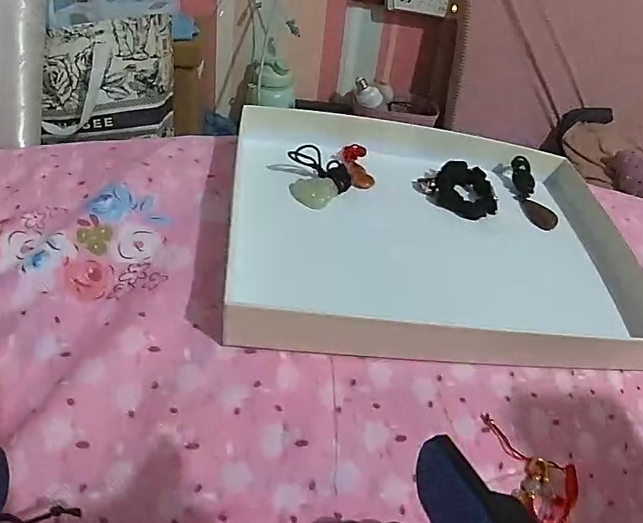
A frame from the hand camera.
- Need depth of the point at <550, 186> from the camera.
- 478 mm
- i need the depth for the point at <169, 341>
- 258 mm
- Estimate depth: the point at <87, 398>.
- 218 mm
- is the point at <463, 86> more distant from the lens than the point at <172, 10>
(yes/no)
- Yes
- i need the depth for the point at <119, 372>
- 235 mm
- Compute the norm of the vector from the point at <550, 186> to the point at <463, 86>.
- 651 mm
